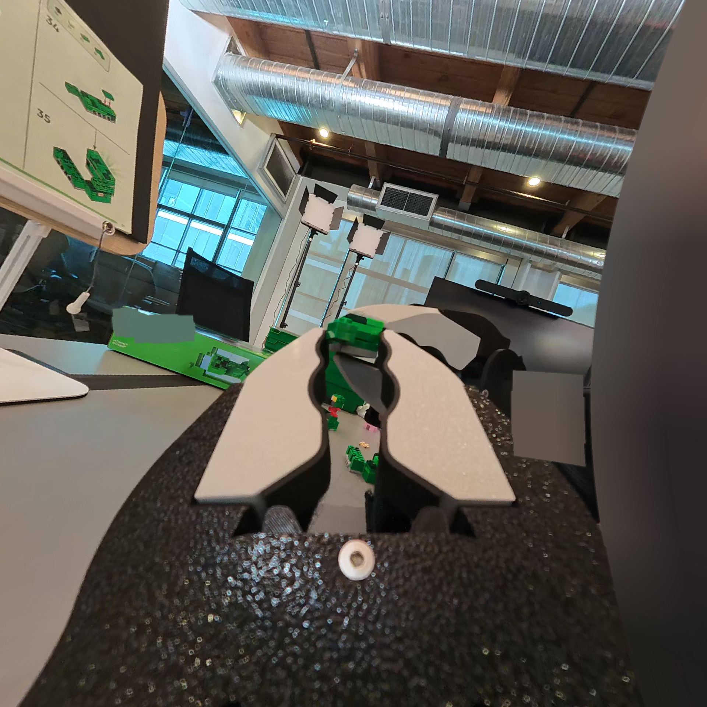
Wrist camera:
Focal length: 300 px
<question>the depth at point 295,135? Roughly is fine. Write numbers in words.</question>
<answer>three hundred eighty-one centimetres</answer>
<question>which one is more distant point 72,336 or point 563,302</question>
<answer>point 563,302</answer>
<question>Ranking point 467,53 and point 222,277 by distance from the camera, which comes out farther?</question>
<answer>point 467,53</answer>
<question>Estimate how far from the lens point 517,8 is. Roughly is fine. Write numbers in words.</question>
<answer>one hundred fifty-seven centimetres</answer>
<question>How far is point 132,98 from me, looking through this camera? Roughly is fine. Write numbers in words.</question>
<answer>thirty-three centimetres</answer>
